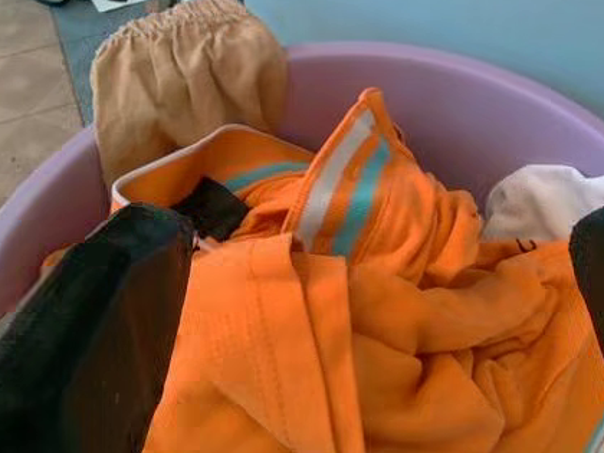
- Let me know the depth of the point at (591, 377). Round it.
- 23 cm
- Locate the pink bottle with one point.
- no pink bottle in view
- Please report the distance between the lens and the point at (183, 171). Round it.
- 27 cm
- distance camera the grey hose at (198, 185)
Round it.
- no grey hose in this image
